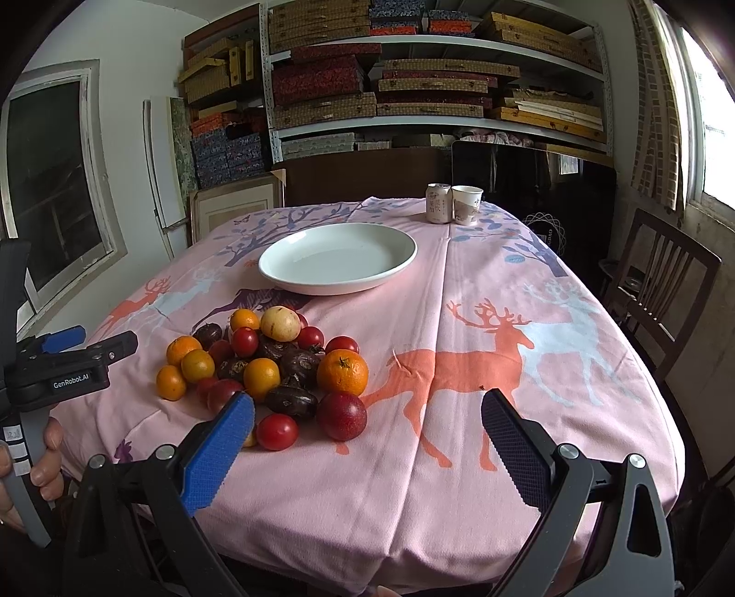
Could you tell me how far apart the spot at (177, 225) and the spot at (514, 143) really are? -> 201.1 centimeters
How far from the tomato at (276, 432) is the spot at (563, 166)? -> 156.5 centimeters
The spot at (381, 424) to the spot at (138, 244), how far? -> 161.2 centimeters
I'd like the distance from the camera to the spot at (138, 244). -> 111.4 centimeters
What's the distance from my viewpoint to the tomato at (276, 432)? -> 18.9 centimeters
